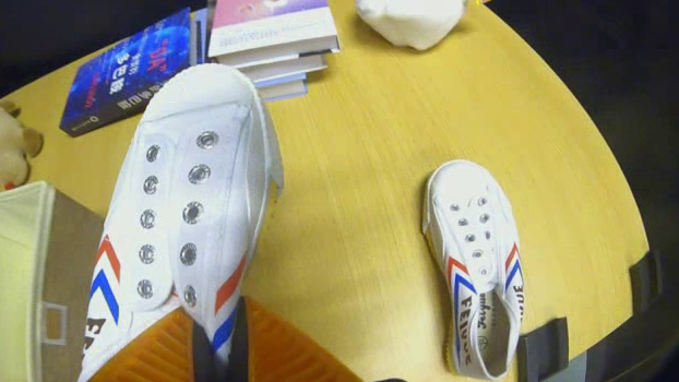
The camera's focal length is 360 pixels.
When the spot at pixel (139, 92) and the spot at pixel (304, 270) are compared by camera distance, the farther is the spot at pixel (139, 92).
Looking through the camera, the spot at pixel (285, 74) is about 429 mm away.
The distance from the camera to the spot at pixel (312, 211) is 383 mm.
The camera sees the spot at pixel (321, 103) at a depth of 453 mm.
